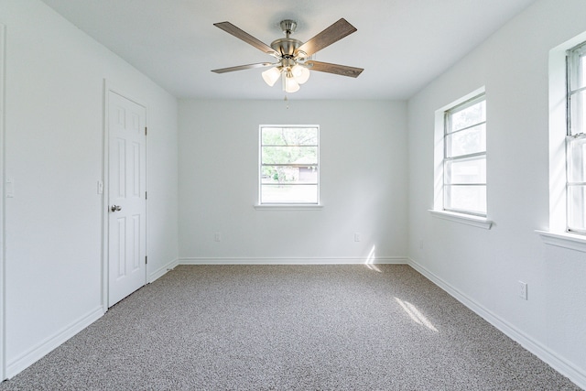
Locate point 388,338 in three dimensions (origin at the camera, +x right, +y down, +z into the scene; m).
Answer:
(0.73, 1.10, 2.23)

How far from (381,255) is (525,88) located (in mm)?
2839

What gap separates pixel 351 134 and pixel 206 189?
7.60ft

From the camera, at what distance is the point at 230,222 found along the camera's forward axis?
4355 millimetres

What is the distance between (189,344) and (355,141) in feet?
11.1

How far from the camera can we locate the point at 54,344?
2.10 metres

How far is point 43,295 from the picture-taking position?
2037mm

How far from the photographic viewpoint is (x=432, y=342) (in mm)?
2164

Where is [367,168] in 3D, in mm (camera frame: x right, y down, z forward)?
(1120, -412, 4359)

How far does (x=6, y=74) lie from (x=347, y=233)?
12.7 feet

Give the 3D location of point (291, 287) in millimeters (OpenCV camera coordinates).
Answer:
(-16, 1066, 3350)

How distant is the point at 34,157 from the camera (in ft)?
6.42

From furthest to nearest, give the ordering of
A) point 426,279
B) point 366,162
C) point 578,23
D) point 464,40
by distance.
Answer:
point 366,162 > point 426,279 > point 464,40 > point 578,23

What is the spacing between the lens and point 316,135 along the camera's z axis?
4434 mm

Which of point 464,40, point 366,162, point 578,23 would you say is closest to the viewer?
point 578,23

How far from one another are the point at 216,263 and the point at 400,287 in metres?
2.59

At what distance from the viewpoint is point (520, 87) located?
216 centimetres

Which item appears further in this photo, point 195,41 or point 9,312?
point 195,41

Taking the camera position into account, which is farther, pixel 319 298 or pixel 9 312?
pixel 319 298

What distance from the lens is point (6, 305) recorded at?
1.78 metres

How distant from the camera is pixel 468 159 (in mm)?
3016

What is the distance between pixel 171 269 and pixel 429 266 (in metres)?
3.45
